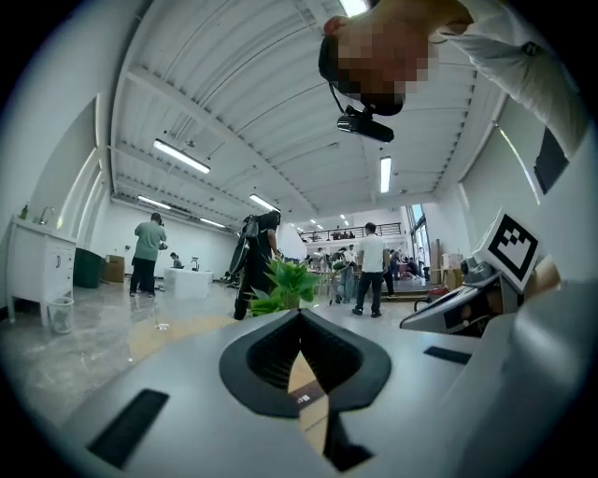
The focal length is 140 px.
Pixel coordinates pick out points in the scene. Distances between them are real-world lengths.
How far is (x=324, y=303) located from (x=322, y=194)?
9.265ft

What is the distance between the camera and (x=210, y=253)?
4.756 m

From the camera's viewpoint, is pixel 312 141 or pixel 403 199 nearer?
pixel 312 141

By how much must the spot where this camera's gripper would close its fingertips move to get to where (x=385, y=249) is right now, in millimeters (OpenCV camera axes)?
(1443, 97, 2028)

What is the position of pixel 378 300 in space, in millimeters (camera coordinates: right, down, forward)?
(1333, 988, 2056)

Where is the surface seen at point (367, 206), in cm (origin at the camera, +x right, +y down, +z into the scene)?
(208.1, -102.5, 393.7)

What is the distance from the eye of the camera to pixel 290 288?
378mm

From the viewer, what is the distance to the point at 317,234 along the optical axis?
5.012 m

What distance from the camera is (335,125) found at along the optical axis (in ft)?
5.769

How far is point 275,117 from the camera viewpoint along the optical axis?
5.403 feet

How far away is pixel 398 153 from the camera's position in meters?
2.097

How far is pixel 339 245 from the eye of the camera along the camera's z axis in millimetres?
4753

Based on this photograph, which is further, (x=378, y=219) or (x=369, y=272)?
(x=378, y=219)

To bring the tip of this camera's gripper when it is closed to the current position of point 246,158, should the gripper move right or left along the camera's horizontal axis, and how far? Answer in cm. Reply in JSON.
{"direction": "left", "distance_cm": 103.2}

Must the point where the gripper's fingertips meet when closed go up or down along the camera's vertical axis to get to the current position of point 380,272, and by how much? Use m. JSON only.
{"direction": "down", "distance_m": 0.466}

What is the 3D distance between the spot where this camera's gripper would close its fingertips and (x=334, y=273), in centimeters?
356.5

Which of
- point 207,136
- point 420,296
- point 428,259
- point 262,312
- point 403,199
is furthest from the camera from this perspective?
point 428,259

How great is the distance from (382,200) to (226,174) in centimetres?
422.0

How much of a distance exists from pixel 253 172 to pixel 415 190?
13.986ft

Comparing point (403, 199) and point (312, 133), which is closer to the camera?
point (312, 133)

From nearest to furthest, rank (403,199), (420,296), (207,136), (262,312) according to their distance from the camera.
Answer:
(262,312) → (207,136) → (420,296) → (403,199)

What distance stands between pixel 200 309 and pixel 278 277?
2.641m

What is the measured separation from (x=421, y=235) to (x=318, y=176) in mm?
4774

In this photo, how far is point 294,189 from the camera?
3446mm

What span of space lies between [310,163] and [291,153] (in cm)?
45.6

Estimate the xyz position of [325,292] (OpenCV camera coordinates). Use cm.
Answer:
(83.5, 160.3, 415.2)

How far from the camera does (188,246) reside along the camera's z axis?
4294mm
